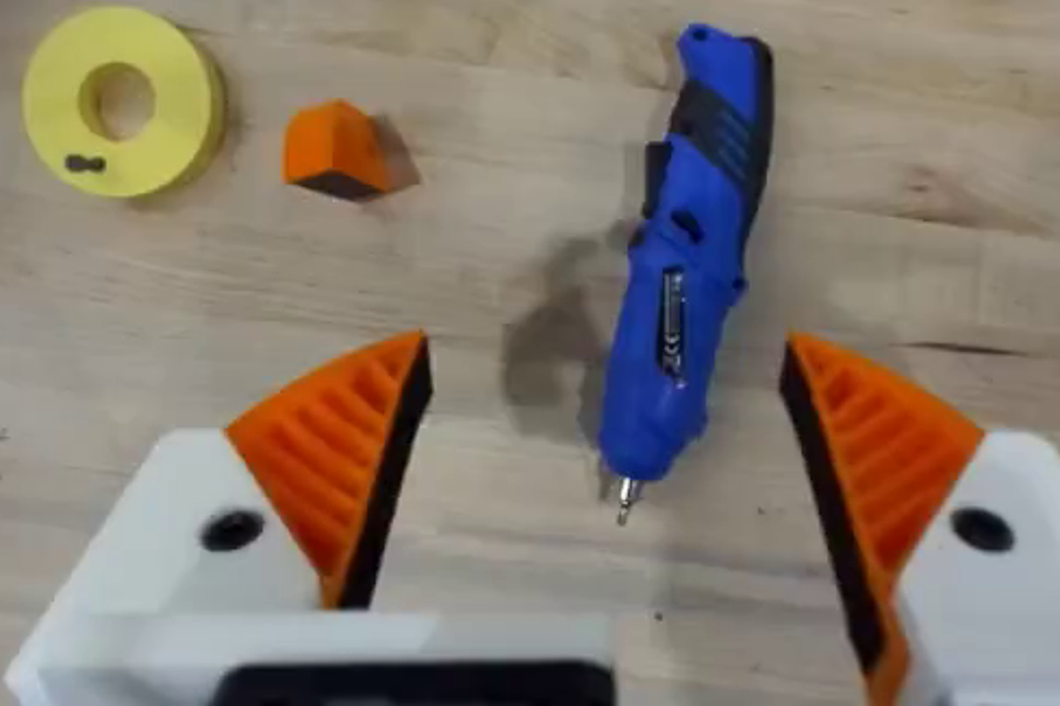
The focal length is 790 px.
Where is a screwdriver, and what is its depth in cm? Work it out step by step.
Pixel: (685, 270)
Edges: (647, 483), (729, 36)
Span in pixels = sqrt((729 - 647)**2 + (483 - 36)**2) = 454 px
Physical span ~ 20.1 cm
Depth = focal length * physical span / span in pixels = 790 * 20.1 / 454 = 35.0 cm
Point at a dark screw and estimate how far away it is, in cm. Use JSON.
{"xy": [85, 164], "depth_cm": 36.5}
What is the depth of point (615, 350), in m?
0.356
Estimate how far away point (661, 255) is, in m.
0.348
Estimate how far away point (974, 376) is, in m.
0.389
